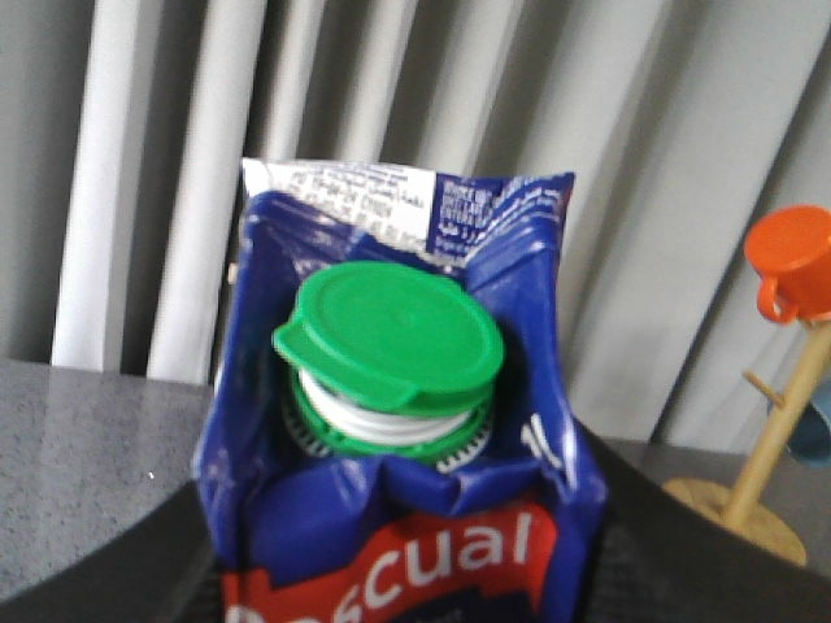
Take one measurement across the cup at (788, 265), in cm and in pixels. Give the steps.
True size ≈ 9.2 cm
Endpoints: (788, 208), (788, 322)
Size in the image = 322 − 208 = 114 px
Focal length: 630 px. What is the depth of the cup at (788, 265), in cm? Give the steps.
Depth = focal length × true size ÷ size in the image = 630 × 9.2 ÷ 114 = 50.8 cm
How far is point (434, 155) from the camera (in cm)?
58.0
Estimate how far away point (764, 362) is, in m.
0.73
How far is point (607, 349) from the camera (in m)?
0.70
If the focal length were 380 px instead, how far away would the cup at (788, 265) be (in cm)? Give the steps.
Depth = focal length × true size ÷ size in the image = 380 × 9.2 ÷ 114 = 30.7 cm
